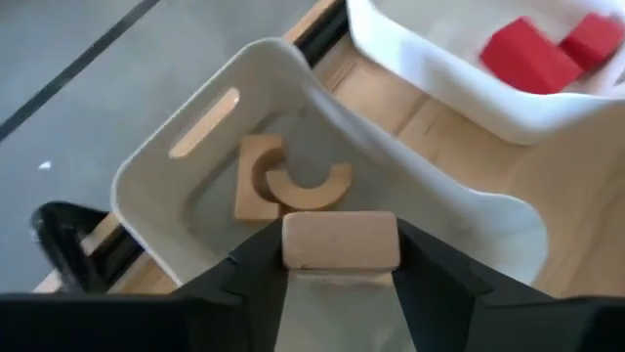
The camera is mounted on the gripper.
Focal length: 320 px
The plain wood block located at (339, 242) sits 8.7 cm from the camera.
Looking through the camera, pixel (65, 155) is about 136.6 cm away.
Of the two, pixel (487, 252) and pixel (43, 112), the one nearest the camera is pixel (487, 252).
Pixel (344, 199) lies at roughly 23.9 cm from the camera.
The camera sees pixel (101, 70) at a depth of 149.3 cm.
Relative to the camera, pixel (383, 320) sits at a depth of 21.3 cm.
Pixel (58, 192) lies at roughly 131.5 cm from the camera.
